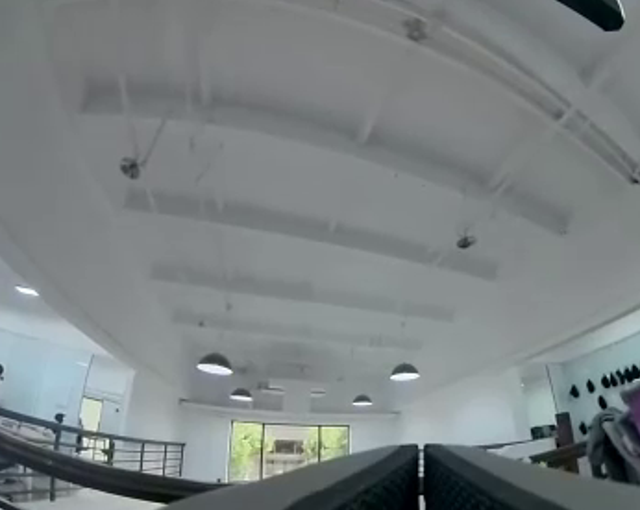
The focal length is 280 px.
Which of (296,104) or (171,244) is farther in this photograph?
(171,244)

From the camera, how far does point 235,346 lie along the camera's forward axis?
6142 millimetres

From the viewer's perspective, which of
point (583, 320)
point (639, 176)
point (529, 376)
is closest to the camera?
point (639, 176)

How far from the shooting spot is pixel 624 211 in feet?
6.974

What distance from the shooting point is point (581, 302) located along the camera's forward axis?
2542mm

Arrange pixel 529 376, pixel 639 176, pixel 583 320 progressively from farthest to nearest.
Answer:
pixel 529 376 → pixel 583 320 → pixel 639 176

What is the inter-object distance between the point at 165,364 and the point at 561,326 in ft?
26.047

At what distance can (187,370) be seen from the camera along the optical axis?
6738 millimetres

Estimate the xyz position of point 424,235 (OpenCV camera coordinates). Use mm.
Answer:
(1411, -300, 3682)

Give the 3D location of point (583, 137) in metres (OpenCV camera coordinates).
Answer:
(2.320, -1.260, 1.805)

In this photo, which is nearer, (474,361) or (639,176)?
(639,176)

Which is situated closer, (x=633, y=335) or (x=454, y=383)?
(x=633, y=335)

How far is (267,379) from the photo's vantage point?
6642 mm

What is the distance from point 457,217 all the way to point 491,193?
57.0cm

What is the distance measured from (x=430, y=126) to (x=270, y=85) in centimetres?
148.2

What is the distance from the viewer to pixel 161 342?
19.654ft

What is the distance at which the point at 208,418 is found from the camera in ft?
20.835

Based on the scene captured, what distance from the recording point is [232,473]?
5.617 metres

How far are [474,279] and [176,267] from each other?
16.264ft

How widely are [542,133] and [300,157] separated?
2429 mm

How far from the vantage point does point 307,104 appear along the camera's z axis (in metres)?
2.544

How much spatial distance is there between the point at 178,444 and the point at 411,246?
22.933 feet

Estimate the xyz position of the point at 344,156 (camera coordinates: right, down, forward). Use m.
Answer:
(0.214, -0.980, 2.775)
